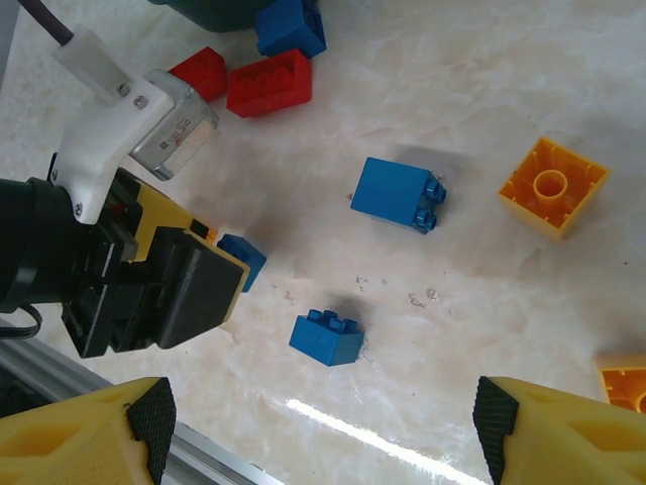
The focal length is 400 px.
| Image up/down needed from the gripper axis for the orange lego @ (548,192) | up |
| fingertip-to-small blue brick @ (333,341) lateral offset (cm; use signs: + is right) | 0.6 |
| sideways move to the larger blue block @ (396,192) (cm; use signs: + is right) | 4.0 |
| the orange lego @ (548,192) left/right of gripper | right |
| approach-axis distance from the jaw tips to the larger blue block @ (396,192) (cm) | 13.9 |
